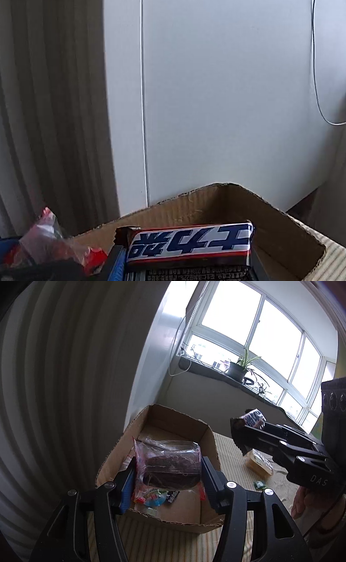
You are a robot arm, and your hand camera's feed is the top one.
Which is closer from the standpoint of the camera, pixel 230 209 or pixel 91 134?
pixel 91 134

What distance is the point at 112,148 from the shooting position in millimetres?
242

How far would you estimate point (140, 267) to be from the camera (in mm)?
100

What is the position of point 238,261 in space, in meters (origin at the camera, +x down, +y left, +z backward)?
(0.043, -0.024, -0.090)

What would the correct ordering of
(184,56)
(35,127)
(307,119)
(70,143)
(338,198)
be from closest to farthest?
(184,56), (35,127), (70,143), (307,119), (338,198)

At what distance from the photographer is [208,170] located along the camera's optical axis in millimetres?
353

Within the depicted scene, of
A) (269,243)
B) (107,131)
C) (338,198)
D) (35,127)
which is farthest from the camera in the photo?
(338,198)

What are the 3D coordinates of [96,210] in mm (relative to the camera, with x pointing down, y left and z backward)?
(93, 104, -354)

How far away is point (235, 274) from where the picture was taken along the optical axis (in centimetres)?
9.0

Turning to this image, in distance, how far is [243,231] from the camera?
3.95 inches

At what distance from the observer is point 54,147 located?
0.345 metres

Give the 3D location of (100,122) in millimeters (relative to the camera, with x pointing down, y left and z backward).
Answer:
(-18, 67, -249)

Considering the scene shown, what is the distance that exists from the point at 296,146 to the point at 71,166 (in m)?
0.403

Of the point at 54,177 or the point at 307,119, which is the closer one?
the point at 54,177

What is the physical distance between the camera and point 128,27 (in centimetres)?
21.4

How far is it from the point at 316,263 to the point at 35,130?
1.203 feet

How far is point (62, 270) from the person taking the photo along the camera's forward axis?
5.07 inches

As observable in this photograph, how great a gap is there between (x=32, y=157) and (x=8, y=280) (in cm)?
25.5

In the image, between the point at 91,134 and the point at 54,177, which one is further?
the point at 54,177

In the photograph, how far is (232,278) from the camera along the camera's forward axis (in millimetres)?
90

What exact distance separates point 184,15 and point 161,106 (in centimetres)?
9.4

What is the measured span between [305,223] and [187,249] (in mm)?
830

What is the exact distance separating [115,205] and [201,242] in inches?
7.52
